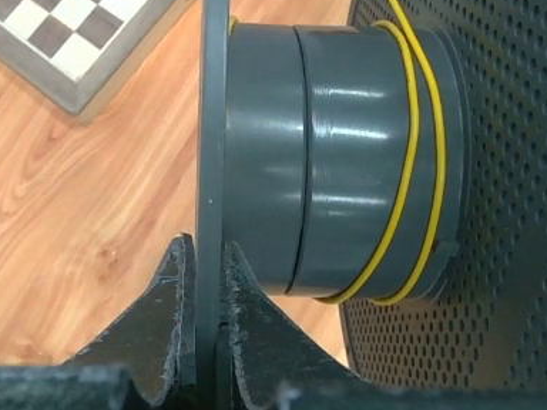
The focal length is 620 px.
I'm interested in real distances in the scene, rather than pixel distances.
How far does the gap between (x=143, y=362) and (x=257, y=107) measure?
82 mm

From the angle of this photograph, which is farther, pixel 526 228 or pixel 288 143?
pixel 288 143

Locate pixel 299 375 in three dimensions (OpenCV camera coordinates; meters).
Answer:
(0.003, 0.020, 0.075)

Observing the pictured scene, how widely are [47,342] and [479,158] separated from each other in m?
0.392

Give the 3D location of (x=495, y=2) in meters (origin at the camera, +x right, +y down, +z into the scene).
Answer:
(0.048, -0.045, 0.138)

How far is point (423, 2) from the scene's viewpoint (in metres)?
0.176

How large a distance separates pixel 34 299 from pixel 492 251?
40.1cm

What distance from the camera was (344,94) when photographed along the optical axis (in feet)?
0.485

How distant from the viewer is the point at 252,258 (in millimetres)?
152

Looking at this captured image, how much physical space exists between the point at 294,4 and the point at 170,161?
0.535ft

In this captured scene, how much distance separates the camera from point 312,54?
0.501 feet

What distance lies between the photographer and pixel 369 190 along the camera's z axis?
5.81 inches

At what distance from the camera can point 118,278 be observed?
456 millimetres

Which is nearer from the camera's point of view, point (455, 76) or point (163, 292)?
point (163, 292)

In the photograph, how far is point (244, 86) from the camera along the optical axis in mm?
147

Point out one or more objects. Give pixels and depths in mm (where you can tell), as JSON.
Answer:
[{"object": "dark grey spool", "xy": [338, 158], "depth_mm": 146}, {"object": "pale yellow cable", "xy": [413, 141]}]

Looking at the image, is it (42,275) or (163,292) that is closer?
(163,292)

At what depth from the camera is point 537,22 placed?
4.85 inches
